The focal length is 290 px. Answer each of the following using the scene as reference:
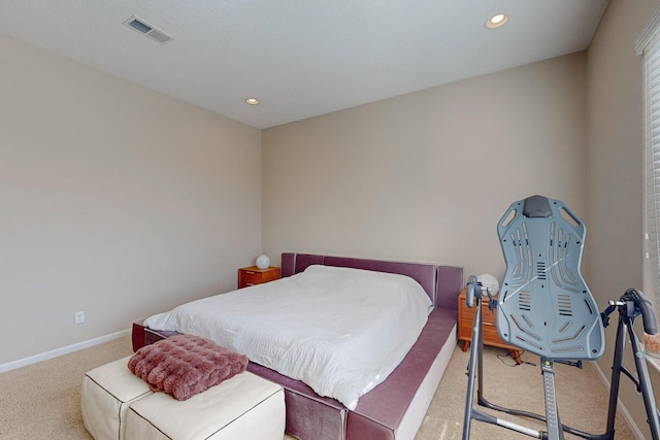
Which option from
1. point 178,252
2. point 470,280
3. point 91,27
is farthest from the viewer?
point 178,252

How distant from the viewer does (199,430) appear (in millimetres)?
1250

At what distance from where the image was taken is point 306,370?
1677mm

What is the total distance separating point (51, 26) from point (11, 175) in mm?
1280

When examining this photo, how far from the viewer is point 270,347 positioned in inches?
73.4

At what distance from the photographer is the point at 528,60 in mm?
2781

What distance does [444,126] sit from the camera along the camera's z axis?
3252 mm

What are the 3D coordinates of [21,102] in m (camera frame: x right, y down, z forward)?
(-2.69, -1.02, 2.53)

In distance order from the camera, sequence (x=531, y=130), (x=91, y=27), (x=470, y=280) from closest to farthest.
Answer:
(x=470, y=280)
(x=91, y=27)
(x=531, y=130)

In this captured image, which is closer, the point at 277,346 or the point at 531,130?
the point at 277,346

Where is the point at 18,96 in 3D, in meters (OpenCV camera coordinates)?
(-2.70, -1.07, 2.51)

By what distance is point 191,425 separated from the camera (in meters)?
1.28

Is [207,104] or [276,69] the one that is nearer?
[276,69]

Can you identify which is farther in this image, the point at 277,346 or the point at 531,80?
the point at 531,80

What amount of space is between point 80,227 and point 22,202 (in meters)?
0.47

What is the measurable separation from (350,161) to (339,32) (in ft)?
5.62

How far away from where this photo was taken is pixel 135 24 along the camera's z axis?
229cm

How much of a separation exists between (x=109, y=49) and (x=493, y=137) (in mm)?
3767

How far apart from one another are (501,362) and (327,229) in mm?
2453

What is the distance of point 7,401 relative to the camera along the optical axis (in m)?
2.03

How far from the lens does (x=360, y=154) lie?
12.5 feet

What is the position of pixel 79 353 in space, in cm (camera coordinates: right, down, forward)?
(-240, 129, 279)

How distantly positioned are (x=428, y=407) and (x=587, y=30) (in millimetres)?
3170
